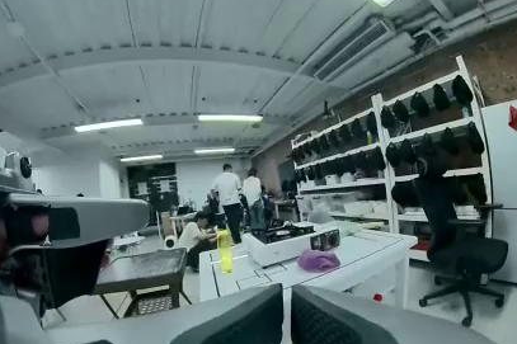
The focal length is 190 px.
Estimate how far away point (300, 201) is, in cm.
358.4
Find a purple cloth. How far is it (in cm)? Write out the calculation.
Pixel: (313, 260)
Edge pixels: (297, 260), (338, 260)
Size in the image = 338 - 297 = 41 px
Real size ≈ 12.8 cm
Depth = focal length * real size / size in the image = 190 * 12.8 / 41 = 59.3 cm
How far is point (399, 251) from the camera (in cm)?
63.5
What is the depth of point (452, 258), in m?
1.06
